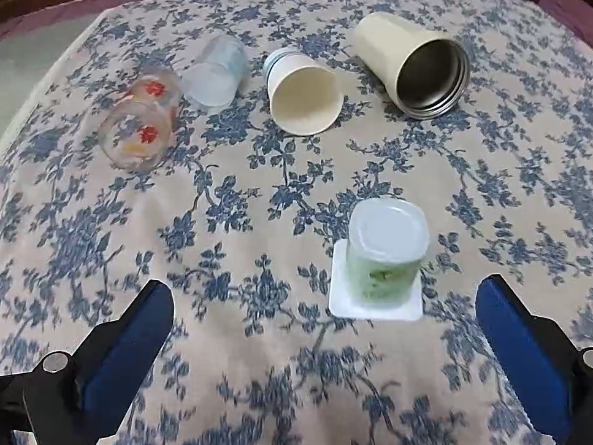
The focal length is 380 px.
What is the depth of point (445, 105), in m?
0.388
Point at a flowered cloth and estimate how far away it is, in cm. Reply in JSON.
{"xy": [270, 407], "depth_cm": 19.0}
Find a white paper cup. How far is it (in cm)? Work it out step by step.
Position in the image: (303, 91)
Opposite edges: (269, 96), (338, 83)
Span in the image = √((338 − 269)² + (96 − 83)²) = 70 px
Real span ≈ 6.6 cm
Depth = focal length × real span ÷ span in the image = 380 × 6.6 ÷ 70 = 35.8 cm
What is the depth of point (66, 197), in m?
0.294
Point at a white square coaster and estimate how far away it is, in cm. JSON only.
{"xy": [341, 304], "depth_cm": 24.0}
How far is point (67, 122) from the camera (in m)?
0.376
